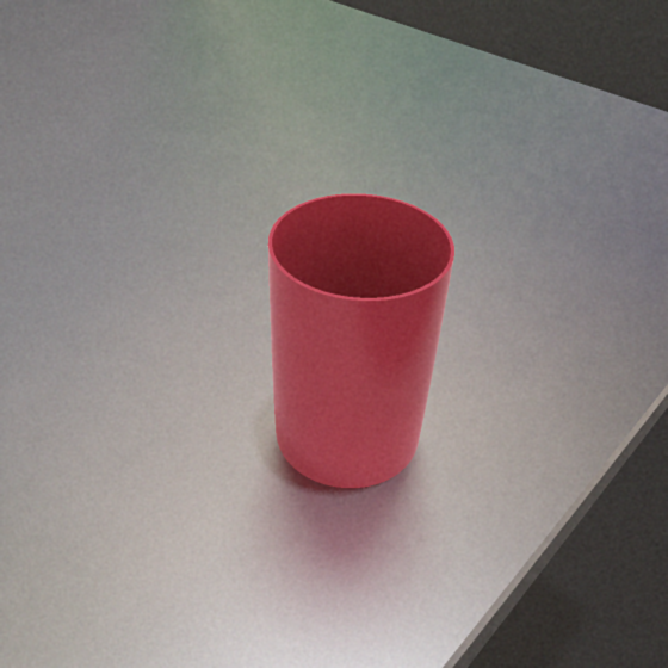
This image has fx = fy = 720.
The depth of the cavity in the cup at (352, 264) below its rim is 86 mm.
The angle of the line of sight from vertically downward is 48 degrees.
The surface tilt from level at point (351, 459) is 89 degrees.
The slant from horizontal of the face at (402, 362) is 90 degrees.
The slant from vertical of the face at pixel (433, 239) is 0 degrees.
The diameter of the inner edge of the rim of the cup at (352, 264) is 57 mm.
